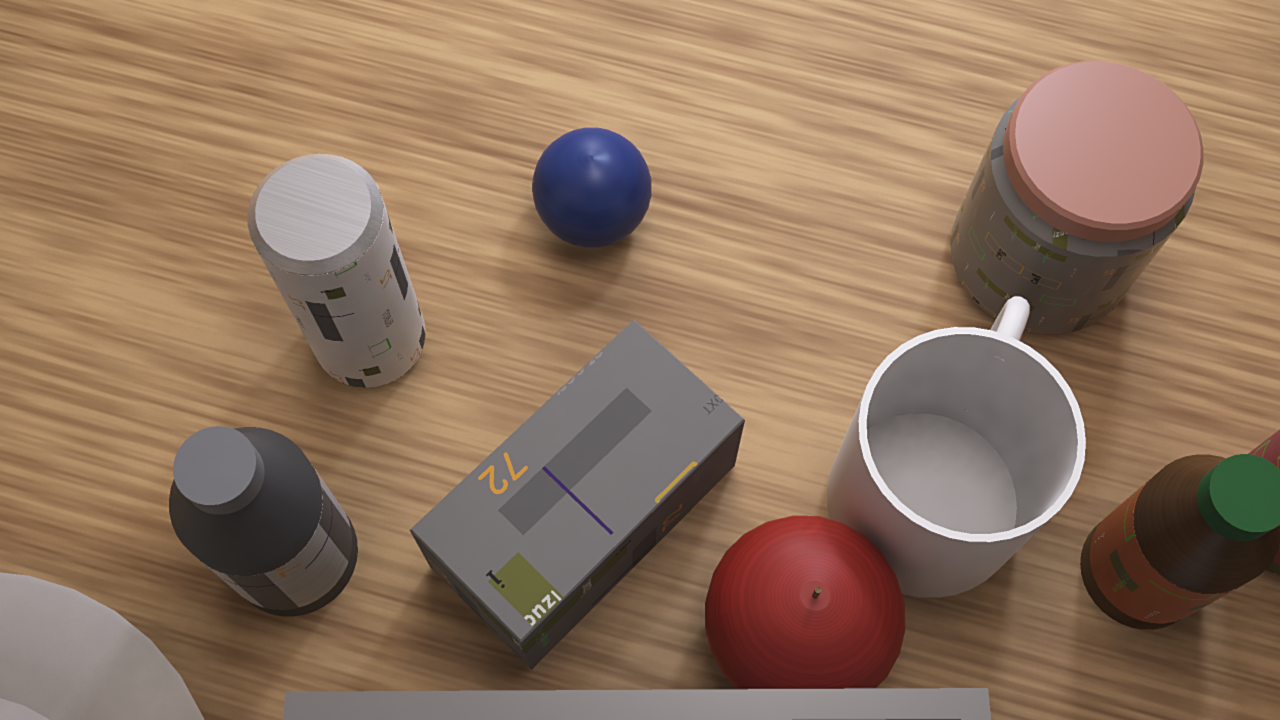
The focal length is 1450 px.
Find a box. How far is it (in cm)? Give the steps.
Position in the image: (580, 492)
Edge pixels: (466, 603), (695, 375)
Size in pixels = sqrt((695 - 466)^2 + (603 - 375)^2) = 323 px
Real size ≈ 13.4 cm
Depth = focal length * real size / size in pixels = 1450 * 13.4 / 323 = 60.2 cm
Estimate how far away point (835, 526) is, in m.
0.592
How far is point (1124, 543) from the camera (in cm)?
59.1
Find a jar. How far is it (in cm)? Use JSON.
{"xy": [1076, 194], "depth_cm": 59.3}
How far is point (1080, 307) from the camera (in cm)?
65.5
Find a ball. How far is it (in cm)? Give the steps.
Position in the image: (591, 187)
Edge pixels: (591, 127), (591, 247)
Size in pixels = 247 - 127 = 120 px
Real size ≈ 5.5 cm
Depth = focal length * real size / size in pixels = 1450 * 5.5 / 120 = 66.5 cm
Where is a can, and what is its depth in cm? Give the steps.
Position in the image: (338, 267)
Edge pixels: (284, 299), (397, 243)
Size in pixels = sqrt((397 - 284)^2 + (299 - 243)^2) = 126 px
Real size ≈ 5.1 cm
Depth = focal length * real size / size in pixels = 1450 * 5.1 / 126 = 58.7 cm
